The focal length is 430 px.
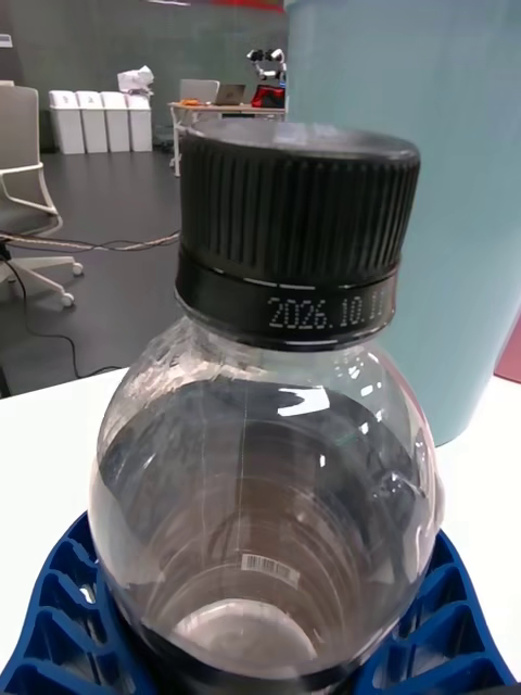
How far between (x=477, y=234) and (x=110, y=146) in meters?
6.26

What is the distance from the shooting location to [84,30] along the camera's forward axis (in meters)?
5.07

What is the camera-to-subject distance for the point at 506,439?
27.6cm

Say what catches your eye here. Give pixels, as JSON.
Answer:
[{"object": "PET bottle", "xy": [272, 478]}]

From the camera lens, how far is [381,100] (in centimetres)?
16.6

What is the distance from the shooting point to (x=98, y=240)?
2848mm

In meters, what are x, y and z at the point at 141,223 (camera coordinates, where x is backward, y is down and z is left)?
(-3.208, -0.953, 0.881)

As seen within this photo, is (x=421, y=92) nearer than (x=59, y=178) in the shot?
Yes

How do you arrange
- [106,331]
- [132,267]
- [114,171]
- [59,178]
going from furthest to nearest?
[114,171] → [59,178] → [132,267] → [106,331]

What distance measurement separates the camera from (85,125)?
5228 mm

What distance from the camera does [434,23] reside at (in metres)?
0.15

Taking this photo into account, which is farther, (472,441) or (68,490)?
(472,441)

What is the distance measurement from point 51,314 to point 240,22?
5.47 meters

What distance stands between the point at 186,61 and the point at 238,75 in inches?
27.69

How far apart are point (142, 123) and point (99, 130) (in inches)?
22.01

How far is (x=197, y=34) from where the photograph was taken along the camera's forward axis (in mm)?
5428

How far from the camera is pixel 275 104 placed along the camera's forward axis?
4.35 metres

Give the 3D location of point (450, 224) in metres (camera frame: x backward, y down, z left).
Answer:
(-0.180, -0.053, -0.082)
